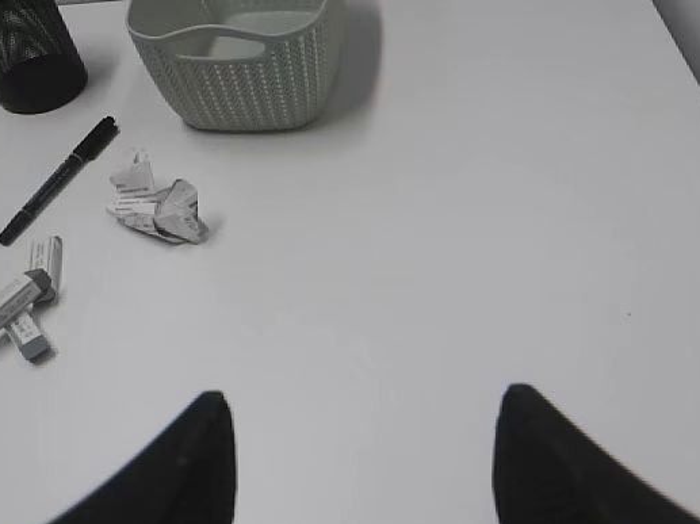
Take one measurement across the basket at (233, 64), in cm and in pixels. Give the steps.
Real span ≈ 14.2 cm
Edge pixels: (145, 65), (337, 65)
Span in pixels = 337 - 145 = 192 px
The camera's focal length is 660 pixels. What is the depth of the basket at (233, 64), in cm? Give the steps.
Distance = focal length · real span / span in pixels = 660 · 14.2 / 192 = 48.8 cm
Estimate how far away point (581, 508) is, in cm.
8.1
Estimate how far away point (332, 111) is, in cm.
54.5
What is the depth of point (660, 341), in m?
0.393
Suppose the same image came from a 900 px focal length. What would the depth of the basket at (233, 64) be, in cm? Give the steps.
Distance = focal length · real span / span in pixels = 900 · 14.2 / 192 = 66.6 cm
